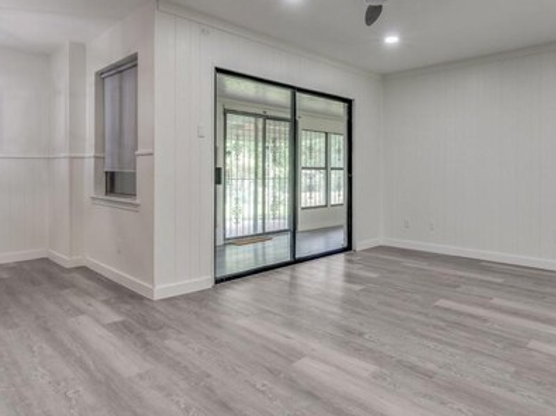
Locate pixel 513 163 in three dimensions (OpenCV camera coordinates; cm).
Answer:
(297, -56, 468)

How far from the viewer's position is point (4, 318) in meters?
3.52

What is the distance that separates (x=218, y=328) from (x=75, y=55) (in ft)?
12.9

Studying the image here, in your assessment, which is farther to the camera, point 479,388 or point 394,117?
point 394,117

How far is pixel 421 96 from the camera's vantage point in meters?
5.55

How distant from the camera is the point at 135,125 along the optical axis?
425 cm

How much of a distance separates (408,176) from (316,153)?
236cm

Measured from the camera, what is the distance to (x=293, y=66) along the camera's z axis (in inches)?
188

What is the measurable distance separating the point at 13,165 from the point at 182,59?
3097 mm

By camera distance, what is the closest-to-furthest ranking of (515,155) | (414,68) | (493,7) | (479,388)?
1. (479,388)
2. (493,7)
3. (515,155)
4. (414,68)

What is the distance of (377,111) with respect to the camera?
19.8 ft

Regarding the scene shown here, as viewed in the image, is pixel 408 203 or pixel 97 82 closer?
pixel 97 82

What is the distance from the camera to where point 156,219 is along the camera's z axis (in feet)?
12.4

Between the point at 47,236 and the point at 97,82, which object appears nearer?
the point at 97,82

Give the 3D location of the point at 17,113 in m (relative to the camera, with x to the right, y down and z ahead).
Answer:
(-3.33, -1.26, 5.45)

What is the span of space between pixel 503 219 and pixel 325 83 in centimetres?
291

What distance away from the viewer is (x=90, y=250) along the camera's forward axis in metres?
5.07

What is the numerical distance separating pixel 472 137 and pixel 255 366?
418cm

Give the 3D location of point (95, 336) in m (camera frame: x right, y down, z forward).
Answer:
(-1.27, 0.89, 3.08)

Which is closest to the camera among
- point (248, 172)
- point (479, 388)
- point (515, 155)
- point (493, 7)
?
point (479, 388)

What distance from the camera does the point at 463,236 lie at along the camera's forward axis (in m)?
5.24

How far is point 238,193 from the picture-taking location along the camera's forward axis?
6.72 metres

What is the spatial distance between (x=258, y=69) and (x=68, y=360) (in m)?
3.19
